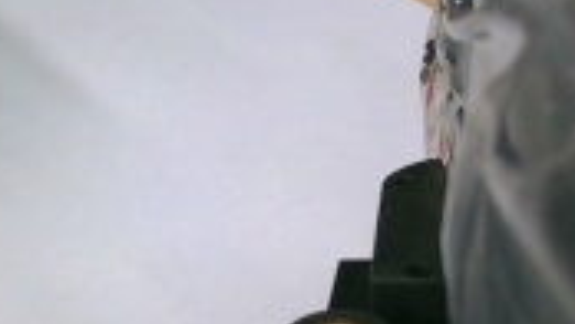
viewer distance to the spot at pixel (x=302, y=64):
505 millimetres
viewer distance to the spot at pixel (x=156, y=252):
399 millimetres
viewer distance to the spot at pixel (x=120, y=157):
455 millimetres
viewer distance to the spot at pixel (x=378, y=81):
484 millimetres
